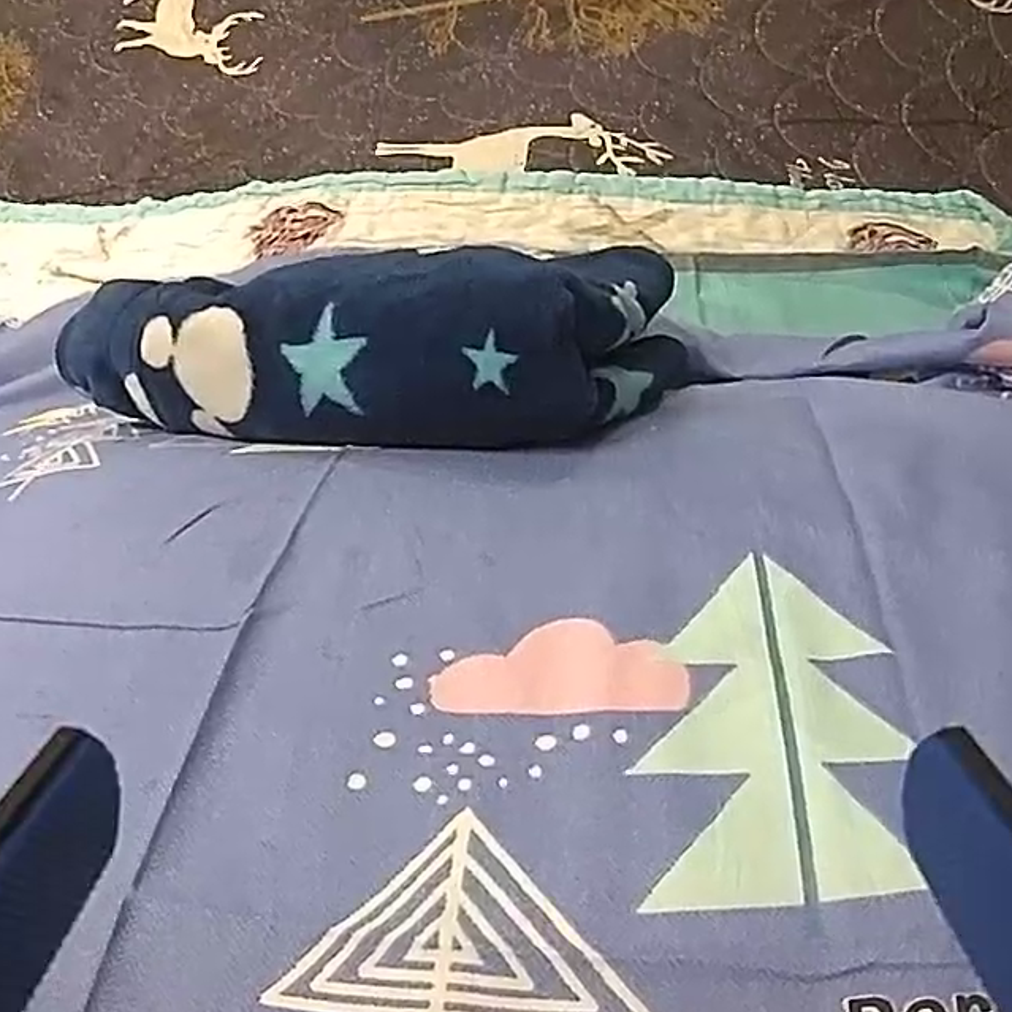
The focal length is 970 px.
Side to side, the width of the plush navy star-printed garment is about 10.1 cm.
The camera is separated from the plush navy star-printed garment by 45.2 cm.
